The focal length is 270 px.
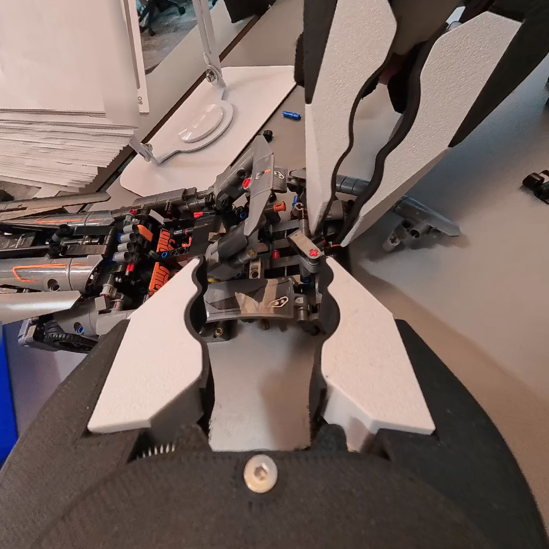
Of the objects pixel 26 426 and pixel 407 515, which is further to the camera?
pixel 26 426

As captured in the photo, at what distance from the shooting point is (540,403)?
0.127 meters

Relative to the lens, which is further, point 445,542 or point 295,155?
point 295,155

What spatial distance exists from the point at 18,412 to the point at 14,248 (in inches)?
6.22

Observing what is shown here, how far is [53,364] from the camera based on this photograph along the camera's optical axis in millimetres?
242

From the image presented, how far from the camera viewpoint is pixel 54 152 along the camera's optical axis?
164 millimetres

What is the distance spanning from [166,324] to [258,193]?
80 millimetres

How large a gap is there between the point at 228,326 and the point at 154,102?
0.427m

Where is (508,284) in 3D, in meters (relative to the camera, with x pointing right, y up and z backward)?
(0.128, -0.006, -0.155)

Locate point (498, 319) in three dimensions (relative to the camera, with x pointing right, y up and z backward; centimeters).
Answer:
(11.8, -2.4, -14.8)

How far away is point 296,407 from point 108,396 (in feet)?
0.394

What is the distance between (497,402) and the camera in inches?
5.20

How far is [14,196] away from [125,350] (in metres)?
3.236

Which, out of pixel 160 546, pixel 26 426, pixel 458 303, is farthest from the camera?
pixel 26 426

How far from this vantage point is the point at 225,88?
14.18 inches

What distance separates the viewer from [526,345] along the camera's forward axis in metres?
0.139

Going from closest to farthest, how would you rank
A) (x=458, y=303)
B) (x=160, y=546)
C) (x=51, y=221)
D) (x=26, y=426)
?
(x=160, y=546) → (x=458, y=303) → (x=51, y=221) → (x=26, y=426)

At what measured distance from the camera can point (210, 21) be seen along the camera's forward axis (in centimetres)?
29.9

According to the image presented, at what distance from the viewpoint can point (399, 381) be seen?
0.071 m

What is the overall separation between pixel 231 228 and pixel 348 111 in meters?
0.082

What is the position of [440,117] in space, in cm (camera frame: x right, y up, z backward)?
(6.8, 6.4, -11.8)

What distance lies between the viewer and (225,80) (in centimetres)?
37.7

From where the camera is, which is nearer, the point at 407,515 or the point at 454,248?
the point at 407,515
